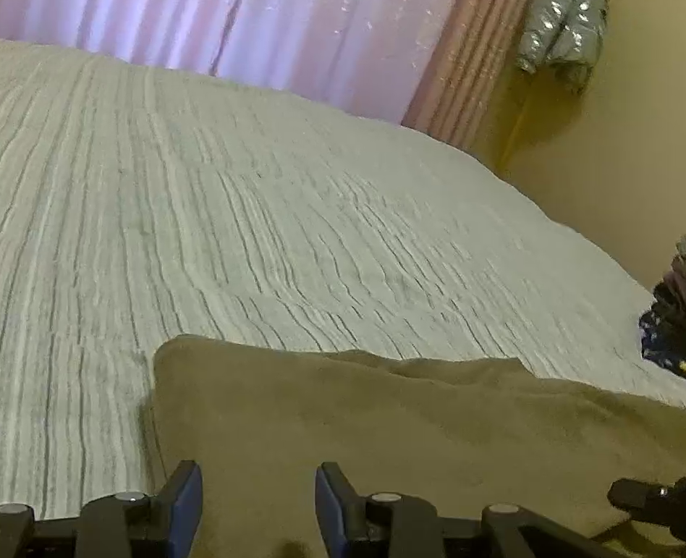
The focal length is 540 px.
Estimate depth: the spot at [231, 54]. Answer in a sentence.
From the lens, the spot at [231, 54] is about 5.9 ft away.
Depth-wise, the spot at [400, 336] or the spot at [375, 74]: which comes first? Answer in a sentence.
Measured from the camera, the closer of the spot at [400, 336] and the spot at [375, 74] is the spot at [400, 336].
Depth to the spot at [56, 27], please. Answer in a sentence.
Measured from the camera, the spot at [56, 27] is 4.8 ft away.
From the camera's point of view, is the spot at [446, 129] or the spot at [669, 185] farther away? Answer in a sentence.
Of the spot at [669, 185] and the spot at [446, 129], the one with the larger depth is the spot at [446, 129].
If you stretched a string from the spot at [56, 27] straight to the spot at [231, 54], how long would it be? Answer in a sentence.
Taking depth into account, the spot at [56, 27] and the spot at [231, 54] are 2.0 ft apart.
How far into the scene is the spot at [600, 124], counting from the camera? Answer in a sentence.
The camera depth at the spot at [600, 124] is 7.0 ft.
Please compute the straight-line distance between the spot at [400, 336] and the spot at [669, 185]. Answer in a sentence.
The actual distance between the spot at [400, 336] and the spot at [669, 185] is close to 6.4 ft.
